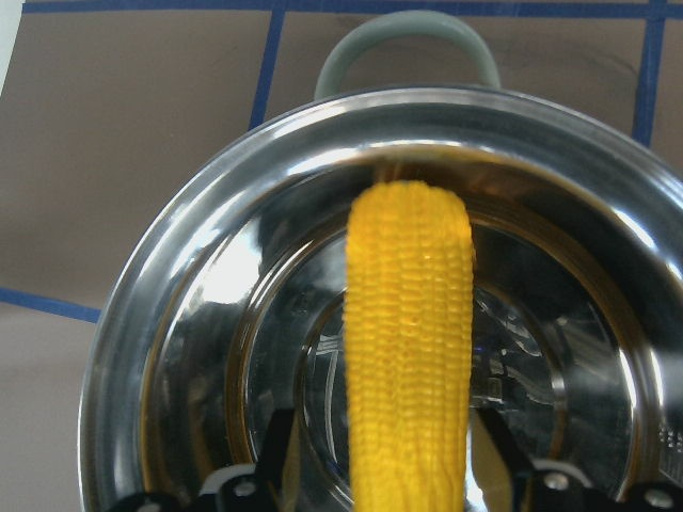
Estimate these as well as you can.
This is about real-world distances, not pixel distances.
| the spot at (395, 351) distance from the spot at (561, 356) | 86 mm |
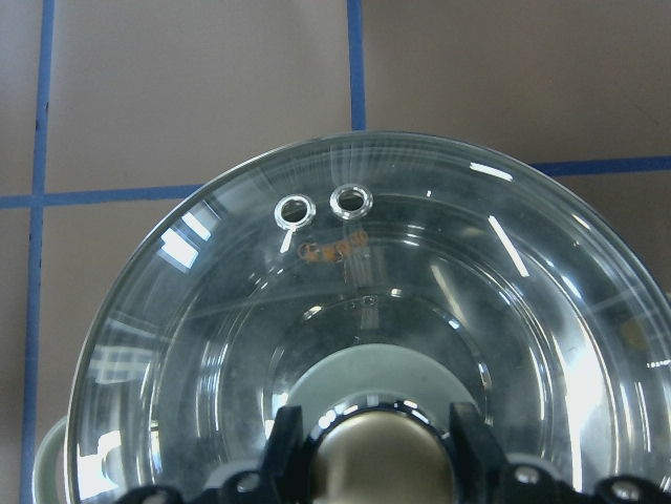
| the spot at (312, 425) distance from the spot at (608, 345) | 122 mm |
